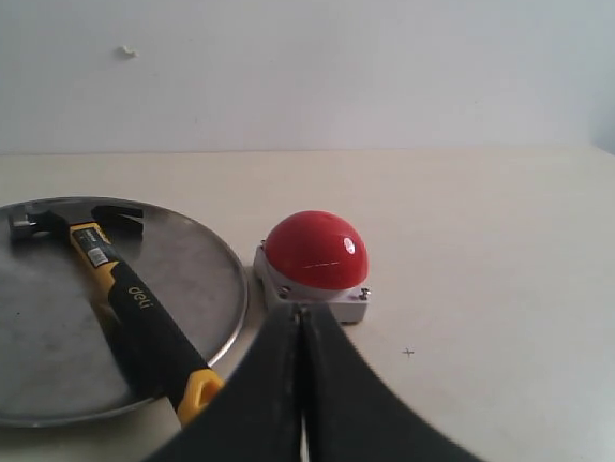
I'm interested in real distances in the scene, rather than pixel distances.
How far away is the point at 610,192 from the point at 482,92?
0.821ft

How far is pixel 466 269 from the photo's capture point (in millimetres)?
567

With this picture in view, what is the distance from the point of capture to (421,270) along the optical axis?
0.549m

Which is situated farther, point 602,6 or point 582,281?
point 602,6

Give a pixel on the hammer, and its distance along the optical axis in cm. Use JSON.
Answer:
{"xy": [128, 303], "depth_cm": 37.5}

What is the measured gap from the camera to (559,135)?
975 millimetres

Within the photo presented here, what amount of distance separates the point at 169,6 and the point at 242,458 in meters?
0.592

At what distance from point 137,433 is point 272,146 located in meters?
0.476

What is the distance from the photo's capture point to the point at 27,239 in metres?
0.458

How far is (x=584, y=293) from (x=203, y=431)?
1.918 ft

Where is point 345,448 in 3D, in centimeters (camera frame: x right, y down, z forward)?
(0.5, 2.6, 6.6)

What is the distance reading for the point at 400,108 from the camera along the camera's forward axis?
0.787 metres

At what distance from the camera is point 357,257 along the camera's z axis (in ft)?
1.480

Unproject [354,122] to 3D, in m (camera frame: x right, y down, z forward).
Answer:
(0.069, -0.159, 0.769)

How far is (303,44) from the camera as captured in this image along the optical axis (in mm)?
661

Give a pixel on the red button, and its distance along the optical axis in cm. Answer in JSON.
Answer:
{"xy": [316, 248], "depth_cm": 44.0}

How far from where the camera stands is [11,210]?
46.5cm

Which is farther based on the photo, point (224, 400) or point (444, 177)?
point (444, 177)

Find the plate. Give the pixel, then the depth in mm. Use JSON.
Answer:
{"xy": [17, 343], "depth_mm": 364}
